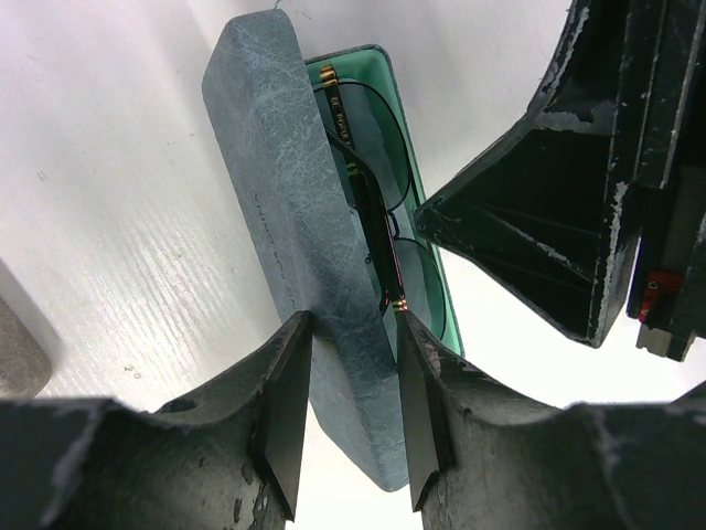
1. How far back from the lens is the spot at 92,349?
19.2 centimeters or so.
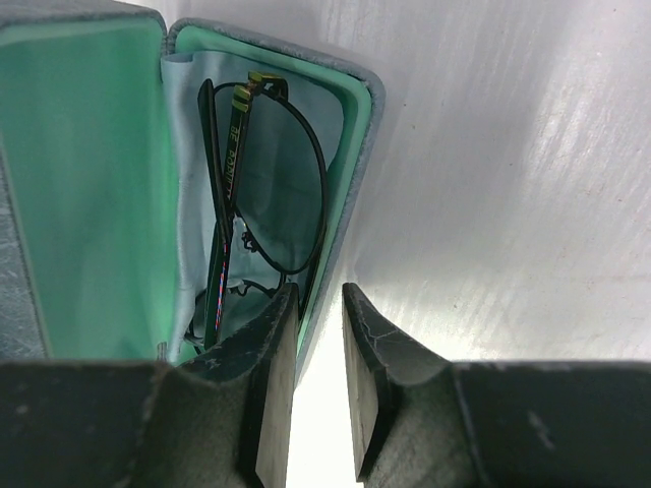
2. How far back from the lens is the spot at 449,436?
3.5 centimeters or so.
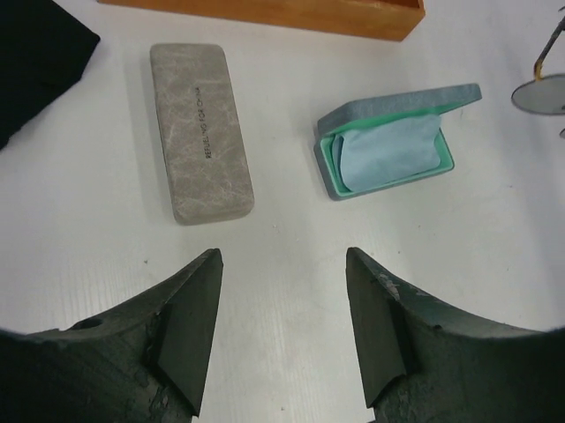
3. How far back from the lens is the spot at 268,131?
34.7 centimeters or so.
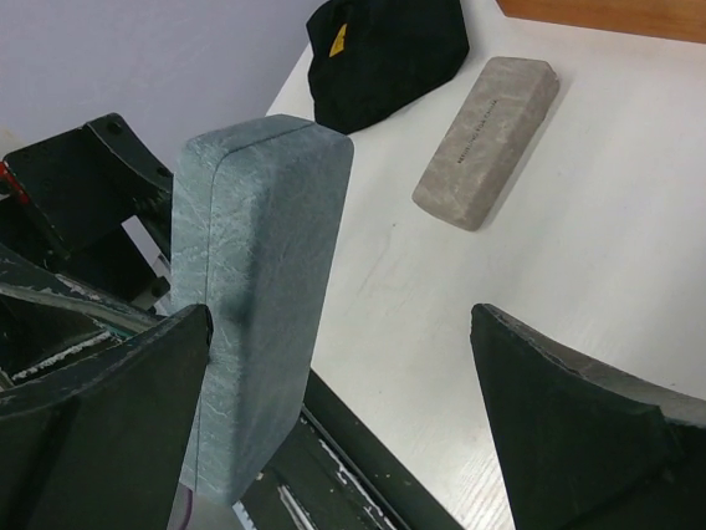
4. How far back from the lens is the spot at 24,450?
6.3 centimeters or so.
